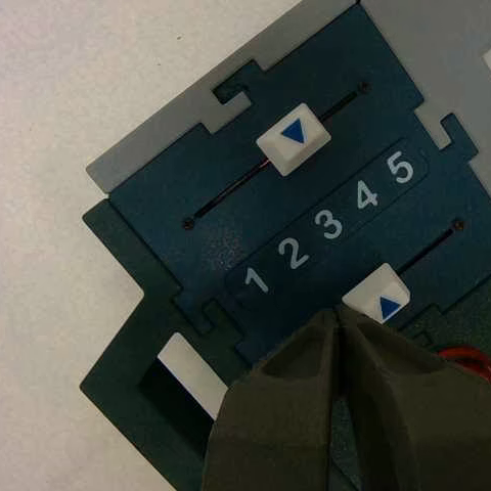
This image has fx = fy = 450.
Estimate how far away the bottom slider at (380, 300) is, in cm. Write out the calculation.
Actual size ≈ 1.5 cm
Edges: (363, 279), (392, 315)
Apparent size = √((392 − 363)² + (315 − 279)²) = 46 px
Depth = focal length × actual size / apparent size = 450 × 1.5 / 46 = 14.7 cm
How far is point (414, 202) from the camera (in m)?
0.147
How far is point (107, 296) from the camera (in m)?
0.223
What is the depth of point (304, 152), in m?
0.129
